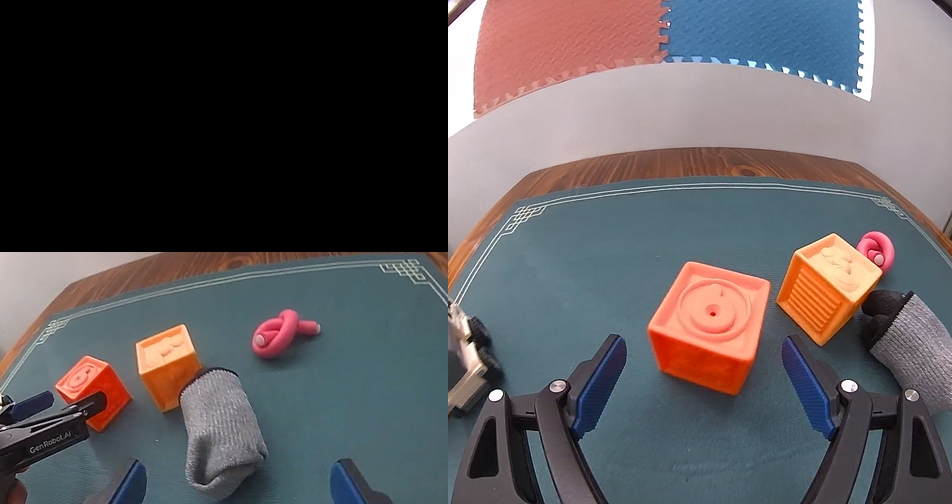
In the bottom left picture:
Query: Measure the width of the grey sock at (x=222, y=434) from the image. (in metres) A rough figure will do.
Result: The span of the grey sock at (x=222, y=434) from edge to edge is 0.05 m.
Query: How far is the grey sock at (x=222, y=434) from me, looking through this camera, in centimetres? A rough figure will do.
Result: The grey sock at (x=222, y=434) sits 19 cm from the camera.
